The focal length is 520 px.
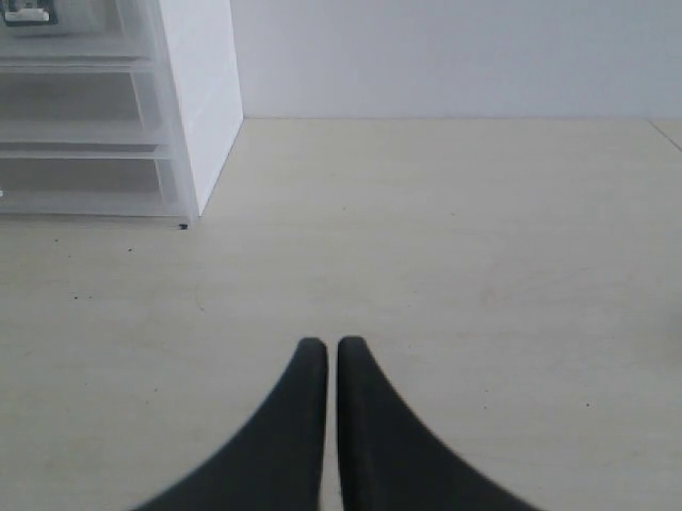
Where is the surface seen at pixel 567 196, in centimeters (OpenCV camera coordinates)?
(22.4, -3.7, 51.9)

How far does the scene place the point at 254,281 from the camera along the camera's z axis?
1.363ft

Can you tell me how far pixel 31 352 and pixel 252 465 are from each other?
35.2 cm

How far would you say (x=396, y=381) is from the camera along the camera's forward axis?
33.4cm

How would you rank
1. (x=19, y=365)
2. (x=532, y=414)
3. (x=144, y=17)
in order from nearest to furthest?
(x=532, y=414), (x=19, y=365), (x=144, y=17)

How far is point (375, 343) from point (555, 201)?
25.9 cm

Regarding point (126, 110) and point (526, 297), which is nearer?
point (526, 297)

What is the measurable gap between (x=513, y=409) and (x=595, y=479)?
5.4 centimetres

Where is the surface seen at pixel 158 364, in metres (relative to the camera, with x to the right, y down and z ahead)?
(-0.119, 0.086, 0.347)

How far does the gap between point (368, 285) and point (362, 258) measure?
1.41 inches

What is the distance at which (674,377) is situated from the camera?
33.6cm

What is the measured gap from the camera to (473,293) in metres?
0.403

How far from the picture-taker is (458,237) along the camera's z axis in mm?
462

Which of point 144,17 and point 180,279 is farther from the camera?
point 180,279

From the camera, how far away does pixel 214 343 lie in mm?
362

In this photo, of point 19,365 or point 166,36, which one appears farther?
point 166,36

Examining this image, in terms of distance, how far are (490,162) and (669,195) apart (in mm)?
173

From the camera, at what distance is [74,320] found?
38.1 centimetres

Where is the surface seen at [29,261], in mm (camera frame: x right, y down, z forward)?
(-257, 22, 439)

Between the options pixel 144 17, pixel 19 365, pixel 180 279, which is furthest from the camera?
pixel 180 279

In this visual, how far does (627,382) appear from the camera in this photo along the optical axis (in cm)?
33.3

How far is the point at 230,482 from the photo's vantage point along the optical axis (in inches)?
2.52

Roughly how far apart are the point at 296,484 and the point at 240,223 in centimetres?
43.2
